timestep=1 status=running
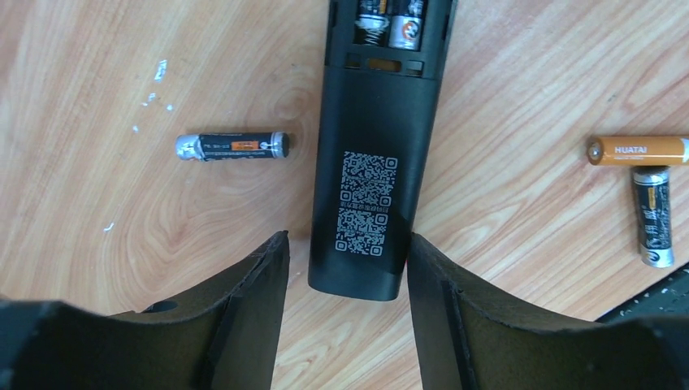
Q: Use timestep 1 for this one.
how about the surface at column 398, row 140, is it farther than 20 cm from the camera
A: No
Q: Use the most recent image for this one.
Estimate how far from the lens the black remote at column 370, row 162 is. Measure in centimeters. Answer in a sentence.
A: It's 12.1 cm away.
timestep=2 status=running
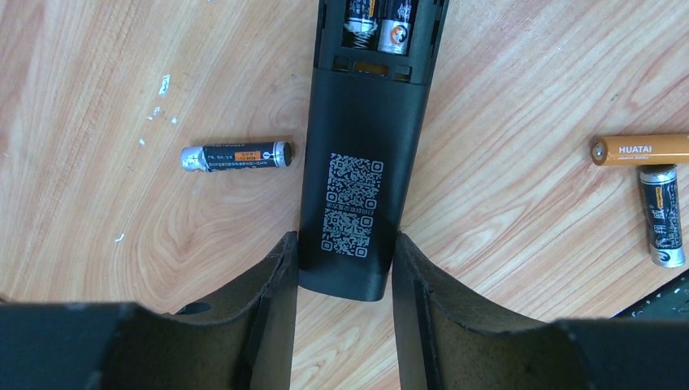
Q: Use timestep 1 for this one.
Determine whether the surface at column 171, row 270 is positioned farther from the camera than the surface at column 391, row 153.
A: Yes
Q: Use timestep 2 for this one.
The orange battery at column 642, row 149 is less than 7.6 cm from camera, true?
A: No
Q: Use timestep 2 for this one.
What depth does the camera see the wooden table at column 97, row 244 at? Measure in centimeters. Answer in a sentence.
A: It's roughly 16.8 cm from the lens.
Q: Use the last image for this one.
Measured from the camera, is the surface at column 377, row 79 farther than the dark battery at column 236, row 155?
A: No
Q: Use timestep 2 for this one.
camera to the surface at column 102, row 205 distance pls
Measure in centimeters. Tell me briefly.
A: About 15.8 cm from the camera.
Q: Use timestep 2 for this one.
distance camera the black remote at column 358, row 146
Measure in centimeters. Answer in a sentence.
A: The black remote at column 358, row 146 sits about 11.8 cm away.
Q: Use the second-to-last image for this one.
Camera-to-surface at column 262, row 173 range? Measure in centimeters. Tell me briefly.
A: 14.4 cm from the camera.
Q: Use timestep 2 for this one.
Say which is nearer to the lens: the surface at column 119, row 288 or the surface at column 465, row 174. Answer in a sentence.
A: It looks like the surface at column 465, row 174 is nearer.
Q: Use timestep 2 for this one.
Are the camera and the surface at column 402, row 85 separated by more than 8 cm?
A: Yes
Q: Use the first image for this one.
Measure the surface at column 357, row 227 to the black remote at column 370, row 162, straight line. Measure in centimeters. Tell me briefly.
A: Around 2.6 cm.
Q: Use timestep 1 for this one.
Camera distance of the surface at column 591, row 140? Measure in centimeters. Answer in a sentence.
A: It's about 12.9 cm away.
